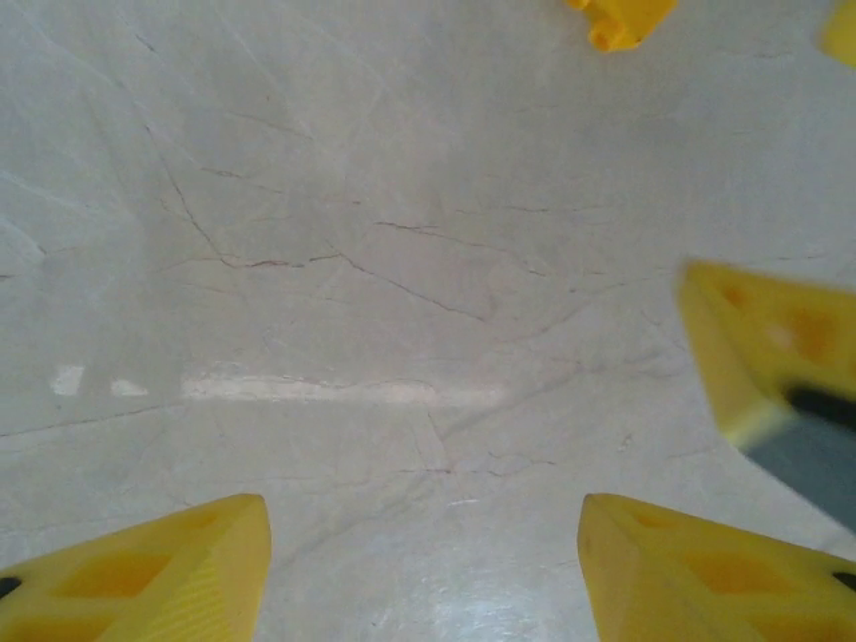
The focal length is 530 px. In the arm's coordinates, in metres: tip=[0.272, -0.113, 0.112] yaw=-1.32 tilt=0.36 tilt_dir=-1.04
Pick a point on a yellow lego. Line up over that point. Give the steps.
Yellow lego: pixel (618, 20)
Spot straight below the gripper: (326, 333)
Offset right in the image ≈ 0.089 m
Offset up in the image ≈ 0.095 m
Image right, in the arm's axes = (cos(yaw), sin(yaw)) = (cos(-1.32), sin(-1.32)) = (0.248, -0.969)
Image up, in the arm's axes = (-sin(yaw), cos(yaw)) = (0.969, 0.248)
Move = offset right × image right + offset up × image up = 0.089 × (0.248, -0.969) + 0.095 × (0.969, 0.248) = (0.114, -0.063) m
Target = tip + move = (0.272, -0.113) + (0.114, -0.063) = (0.386, -0.176) m
Length of the move = √(0.114² + (-0.063)²) = 0.130 m
Lined up before moving (within 0.02 m)? 0.130 ≥ 0.02, so no
